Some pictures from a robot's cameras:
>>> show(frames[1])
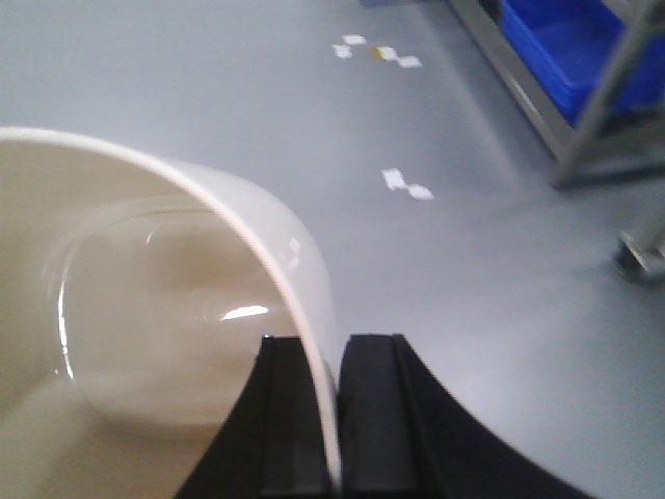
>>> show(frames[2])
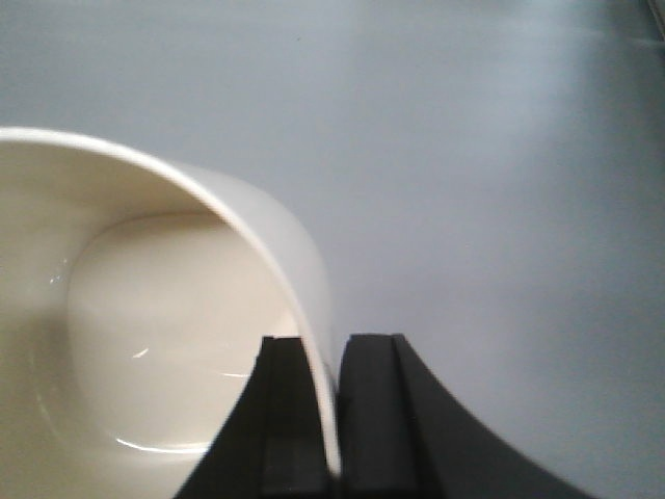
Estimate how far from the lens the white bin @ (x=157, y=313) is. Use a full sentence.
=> Looking through the camera, the white bin @ (x=157, y=313) is about 0.16 metres away.
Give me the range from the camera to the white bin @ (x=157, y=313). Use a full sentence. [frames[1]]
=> Measured from the camera, the white bin @ (x=157, y=313) is 0.21 metres away.
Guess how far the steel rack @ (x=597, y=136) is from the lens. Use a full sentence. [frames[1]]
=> The image puts the steel rack @ (x=597, y=136) at a depth of 1.37 metres.
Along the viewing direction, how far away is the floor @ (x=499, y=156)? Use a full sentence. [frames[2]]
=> Seen from the camera, the floor @ (x=499, y=156) lies at a depth of 1.49 metres.
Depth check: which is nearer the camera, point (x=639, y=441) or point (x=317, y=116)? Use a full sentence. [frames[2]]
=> Weighing point (x=639, y=441) against point (x=317, y=116) for camera distance, the nearer is point (x=639, y=441).
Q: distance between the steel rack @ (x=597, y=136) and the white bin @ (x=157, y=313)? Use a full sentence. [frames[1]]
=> The vector from the steel rack @ (x=597, y=136) to the white bin @ (x=157, y=313) has a length of 1.42 metres.
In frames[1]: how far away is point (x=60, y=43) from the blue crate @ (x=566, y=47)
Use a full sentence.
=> Taking depth into account, the blue crate @ (x=566, y=47) and point (x=60, y=43) are 1.66 metres apart.
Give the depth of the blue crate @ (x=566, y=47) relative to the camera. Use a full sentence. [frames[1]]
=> The camera sees the blue crate @ (x=566, y=47) at a depth of 1.61 metres.
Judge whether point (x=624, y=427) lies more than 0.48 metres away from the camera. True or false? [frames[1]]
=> true
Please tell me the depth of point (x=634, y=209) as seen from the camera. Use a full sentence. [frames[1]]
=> The depth at point (x=634, y=209) is 1.38 metres.
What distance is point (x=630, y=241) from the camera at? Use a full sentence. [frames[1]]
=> Seen from the camera, point (x=630, y=241) lies at a depth of 1.25 metres.
